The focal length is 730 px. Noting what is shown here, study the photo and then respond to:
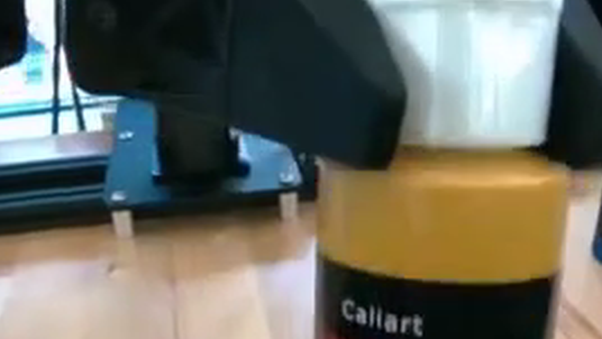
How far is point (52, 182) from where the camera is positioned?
50.9cm

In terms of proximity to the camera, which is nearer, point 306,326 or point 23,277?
point 306,326

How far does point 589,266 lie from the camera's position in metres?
0.412

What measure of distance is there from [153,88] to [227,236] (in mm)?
316

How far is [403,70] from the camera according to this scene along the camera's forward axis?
0.310ft

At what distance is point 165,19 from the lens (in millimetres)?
140

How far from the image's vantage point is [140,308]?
1.262 ft

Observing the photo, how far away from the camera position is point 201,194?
45.9 centimetres

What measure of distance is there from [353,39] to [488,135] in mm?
21

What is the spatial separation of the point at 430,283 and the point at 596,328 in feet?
0.993

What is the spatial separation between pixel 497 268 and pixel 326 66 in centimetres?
3.4

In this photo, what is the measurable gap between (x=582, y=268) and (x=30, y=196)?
34.9cm

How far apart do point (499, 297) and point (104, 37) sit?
9.2 centimetres

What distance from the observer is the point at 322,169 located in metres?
0.104

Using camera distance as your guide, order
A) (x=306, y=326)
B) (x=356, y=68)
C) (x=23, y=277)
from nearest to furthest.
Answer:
(x=356, y=68), (x=306, y=326), (x=23, y=277)

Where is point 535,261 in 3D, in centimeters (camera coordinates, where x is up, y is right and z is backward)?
(-1.2, 3.0, -9.3)

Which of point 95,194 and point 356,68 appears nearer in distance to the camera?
point 356,68

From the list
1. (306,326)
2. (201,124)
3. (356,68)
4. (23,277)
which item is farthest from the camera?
(201,124)

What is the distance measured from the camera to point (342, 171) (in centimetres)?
9.8

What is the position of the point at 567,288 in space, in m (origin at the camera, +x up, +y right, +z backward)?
(-0.065, 0.144, -0.391)

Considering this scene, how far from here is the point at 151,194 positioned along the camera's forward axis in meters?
0.459

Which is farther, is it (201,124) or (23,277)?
(201,124)

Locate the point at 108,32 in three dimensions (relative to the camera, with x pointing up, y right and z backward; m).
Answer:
(0.026, -0.037, -0.143)
